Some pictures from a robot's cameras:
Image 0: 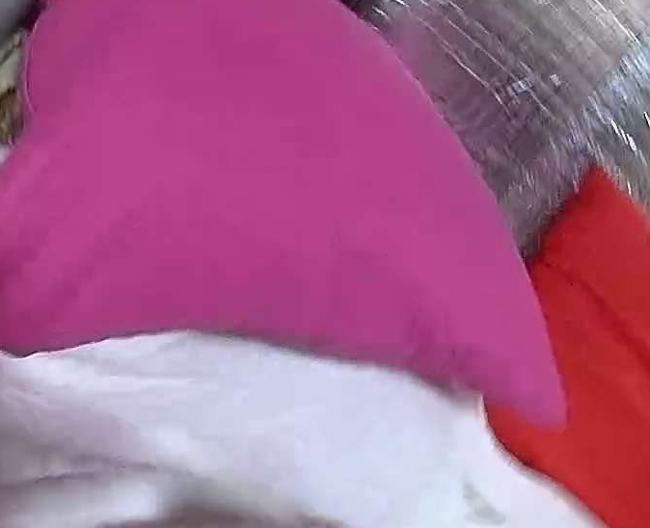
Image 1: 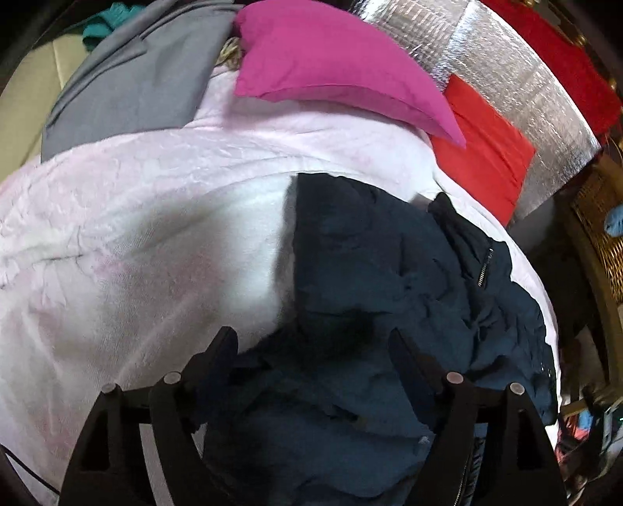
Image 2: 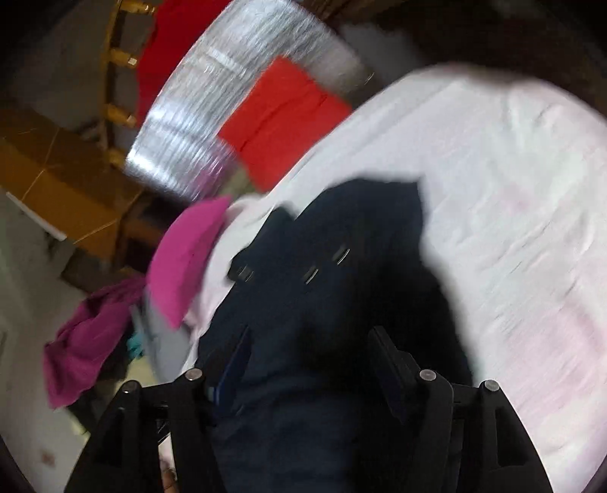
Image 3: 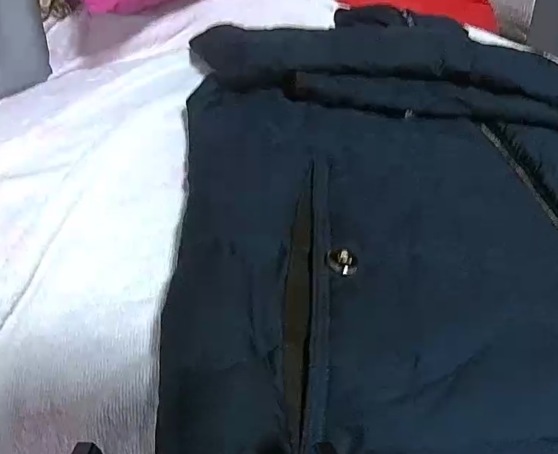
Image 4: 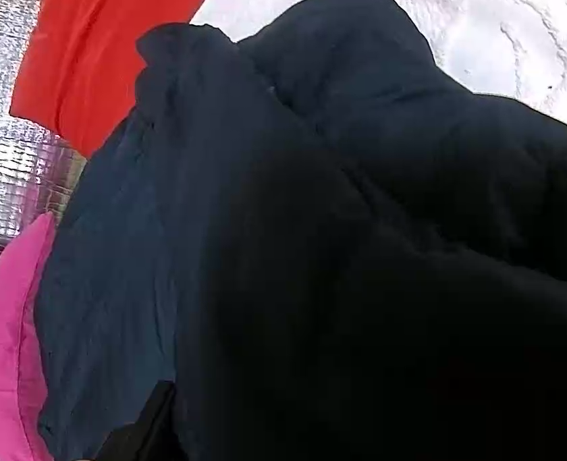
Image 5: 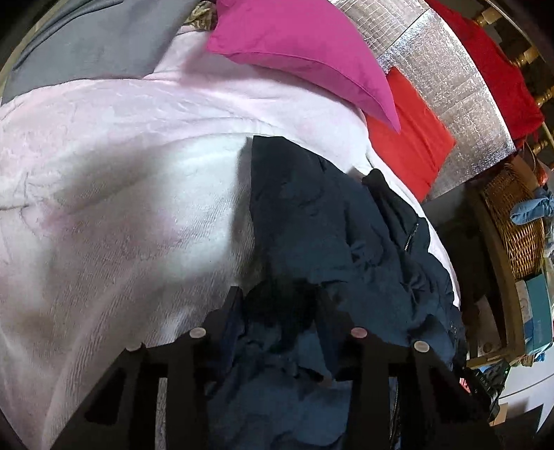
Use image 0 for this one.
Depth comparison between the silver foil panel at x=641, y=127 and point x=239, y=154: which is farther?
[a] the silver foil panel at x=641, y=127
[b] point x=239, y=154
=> a
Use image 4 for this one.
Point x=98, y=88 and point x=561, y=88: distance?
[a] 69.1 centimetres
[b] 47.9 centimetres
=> a
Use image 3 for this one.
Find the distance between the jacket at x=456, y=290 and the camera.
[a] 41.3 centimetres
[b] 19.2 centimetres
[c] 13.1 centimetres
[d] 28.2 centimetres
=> b
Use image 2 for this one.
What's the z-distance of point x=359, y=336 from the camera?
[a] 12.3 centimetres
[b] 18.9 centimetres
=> b
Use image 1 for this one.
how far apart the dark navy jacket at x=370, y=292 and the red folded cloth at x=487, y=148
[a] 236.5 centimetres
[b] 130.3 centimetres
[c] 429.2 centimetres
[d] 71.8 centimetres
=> d
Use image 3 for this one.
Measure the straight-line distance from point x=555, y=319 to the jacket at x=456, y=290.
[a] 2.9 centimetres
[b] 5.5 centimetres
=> b
